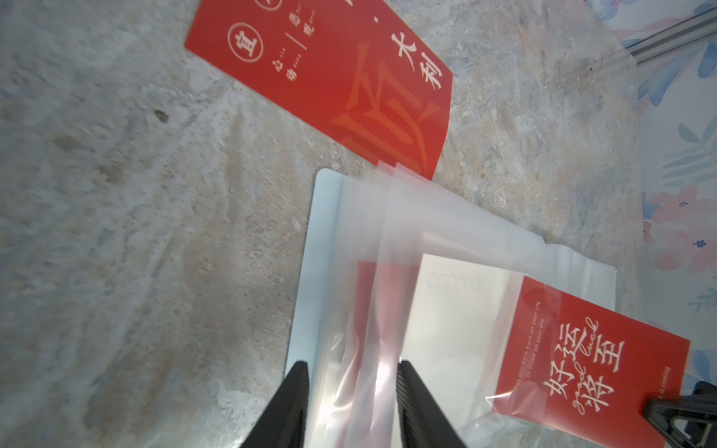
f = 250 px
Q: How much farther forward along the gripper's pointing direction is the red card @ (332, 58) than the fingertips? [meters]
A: About 0.089 m along the axis.
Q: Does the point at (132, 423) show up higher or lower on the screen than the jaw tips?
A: In the photo, the point at (132, 423) appears lower than the jaw tips.
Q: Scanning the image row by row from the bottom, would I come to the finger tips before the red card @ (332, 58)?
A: Yes.
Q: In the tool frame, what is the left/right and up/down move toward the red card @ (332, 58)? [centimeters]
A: Move the gripper 1.1 cm to the left and 10.3 cm up.
